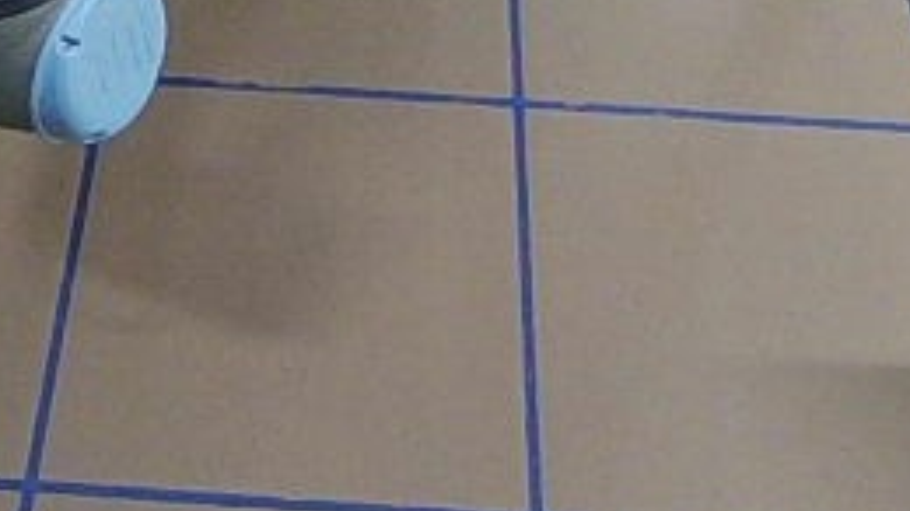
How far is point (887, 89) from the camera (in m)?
1.240
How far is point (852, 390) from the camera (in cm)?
106.6
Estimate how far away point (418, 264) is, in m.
1.133
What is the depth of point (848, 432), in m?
1.048
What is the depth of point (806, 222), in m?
1.162
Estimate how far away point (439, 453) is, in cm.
103.5
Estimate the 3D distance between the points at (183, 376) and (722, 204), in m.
0.509
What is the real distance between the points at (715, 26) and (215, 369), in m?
0.613
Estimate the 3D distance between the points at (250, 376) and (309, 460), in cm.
8.6
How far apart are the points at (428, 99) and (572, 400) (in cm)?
32.2
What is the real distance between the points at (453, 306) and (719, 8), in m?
0.445
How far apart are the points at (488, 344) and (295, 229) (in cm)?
19.6
